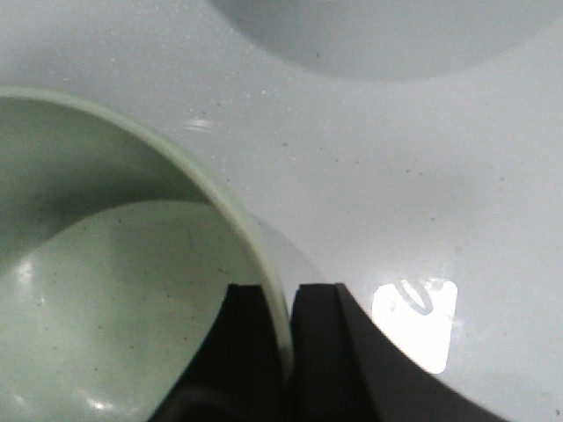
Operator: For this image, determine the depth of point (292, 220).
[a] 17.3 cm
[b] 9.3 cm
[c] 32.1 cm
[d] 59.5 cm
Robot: a
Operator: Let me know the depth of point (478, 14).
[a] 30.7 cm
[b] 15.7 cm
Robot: b
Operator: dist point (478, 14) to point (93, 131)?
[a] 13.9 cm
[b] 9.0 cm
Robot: a
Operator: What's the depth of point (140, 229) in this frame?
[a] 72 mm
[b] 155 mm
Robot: b
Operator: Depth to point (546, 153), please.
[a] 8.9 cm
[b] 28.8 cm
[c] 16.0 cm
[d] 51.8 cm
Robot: c
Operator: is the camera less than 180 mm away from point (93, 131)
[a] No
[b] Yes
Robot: b
